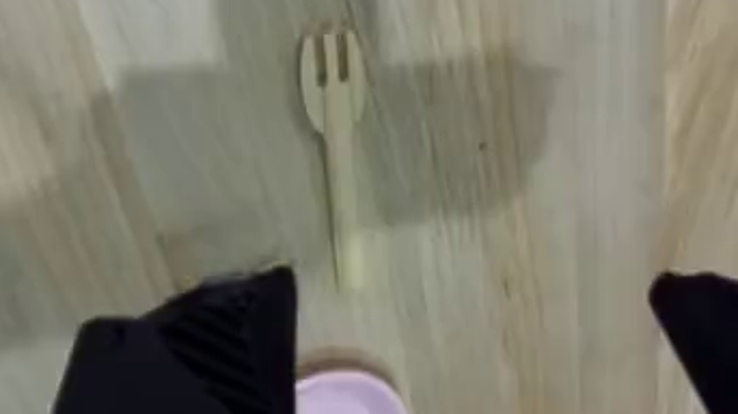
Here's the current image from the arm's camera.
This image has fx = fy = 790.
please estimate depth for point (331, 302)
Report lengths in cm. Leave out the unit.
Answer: 34.6
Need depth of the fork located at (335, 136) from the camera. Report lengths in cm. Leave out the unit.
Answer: 31.2
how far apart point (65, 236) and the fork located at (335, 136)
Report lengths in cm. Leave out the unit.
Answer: 11.2
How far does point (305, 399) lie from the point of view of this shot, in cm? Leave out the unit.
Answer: 35.7
